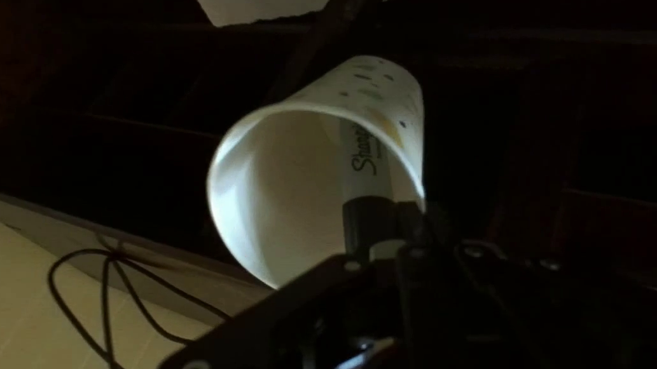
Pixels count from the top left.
Which of these is closer to the viewer: pixel (318, 1) or pixel (37, 230)?
pixel (318, 1)
